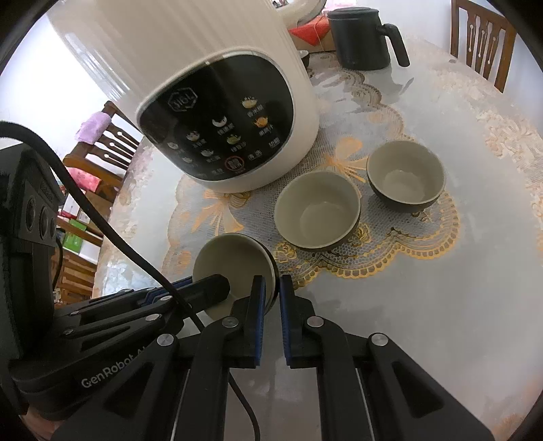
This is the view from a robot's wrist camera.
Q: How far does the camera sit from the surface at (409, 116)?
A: About 17.0 cm.
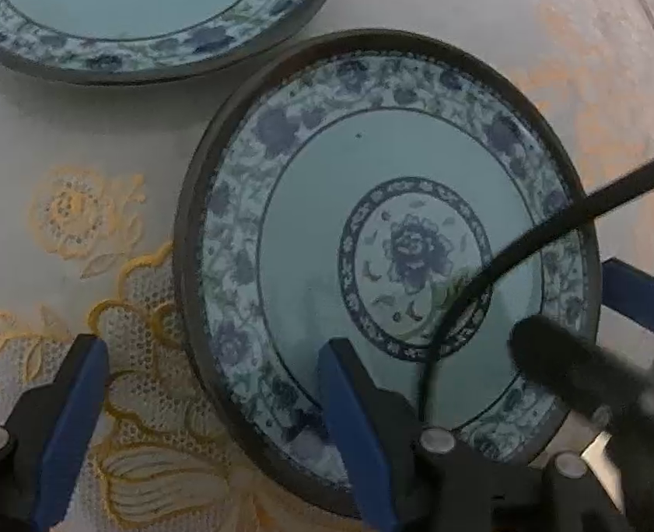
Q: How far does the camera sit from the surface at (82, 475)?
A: About 11.3 cm.
